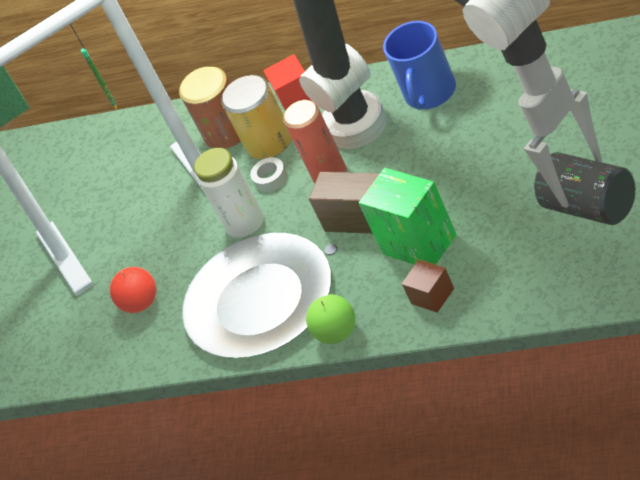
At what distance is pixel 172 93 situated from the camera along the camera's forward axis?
348.3 cm

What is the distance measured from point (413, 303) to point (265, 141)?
0.396 m

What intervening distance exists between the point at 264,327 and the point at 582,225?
0.454 metres

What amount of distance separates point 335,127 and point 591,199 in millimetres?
548

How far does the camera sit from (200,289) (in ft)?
9.458

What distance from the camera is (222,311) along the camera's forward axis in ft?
9.361

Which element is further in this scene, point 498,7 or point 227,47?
point 227,47

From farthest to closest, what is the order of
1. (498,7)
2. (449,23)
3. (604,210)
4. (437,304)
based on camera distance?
1. (449,23)
2. (437,304)
3. (604,210)
4. (498,7)

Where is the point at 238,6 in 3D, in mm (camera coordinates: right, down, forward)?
(-132, -378, 3317)

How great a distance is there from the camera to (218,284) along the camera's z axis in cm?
288.5

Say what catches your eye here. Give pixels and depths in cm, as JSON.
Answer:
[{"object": "can", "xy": [256, 117], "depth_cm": 296.3}, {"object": "box", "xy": [407, 217], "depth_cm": 270.3}]

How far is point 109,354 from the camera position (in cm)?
287.6

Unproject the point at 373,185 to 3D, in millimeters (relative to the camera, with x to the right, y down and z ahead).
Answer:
(72, -73, 2761)

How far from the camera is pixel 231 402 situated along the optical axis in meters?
3.848

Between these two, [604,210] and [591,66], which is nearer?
[604,210]

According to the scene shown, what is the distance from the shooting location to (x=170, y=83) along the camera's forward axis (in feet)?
11.368

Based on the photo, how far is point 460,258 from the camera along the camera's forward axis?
9.114ft

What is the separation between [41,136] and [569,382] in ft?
3.436
